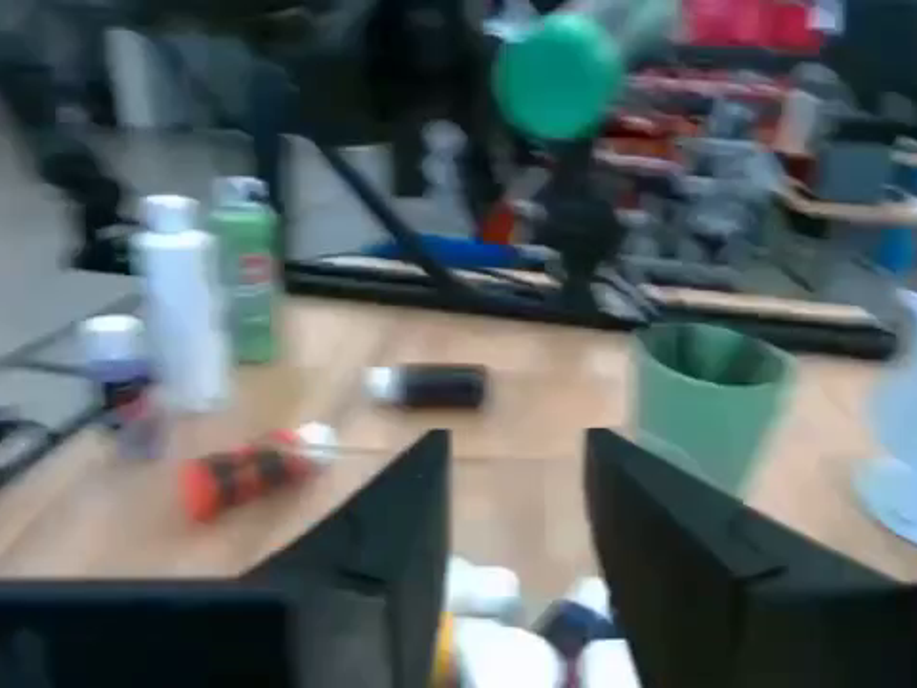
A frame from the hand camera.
Measured against the small purple bottle at (111, 333), the green cup at (709, 352) falls to the right in the image.
If the green cup at (709, 352) were picked up and set down at the tall white bottle at (174, 247), it would have traveled across the image to the left.
In the photo, the green cup at (709, 352) appears, relative to the green bottle at (243, 216), more to the right.
In this shot, the vertical image direction of the green bottle at (243, 216) with respect to the green cup at (709, 352) is up.
In image terms, the vertical direction the green bottle at (243, 216) must move to reach the small purple bottle at (111, 333) is down.
Sliding the tall white bottle at (174, 247) over to the green cup at (709, 352) would move it in the image in this vertical direction: down.
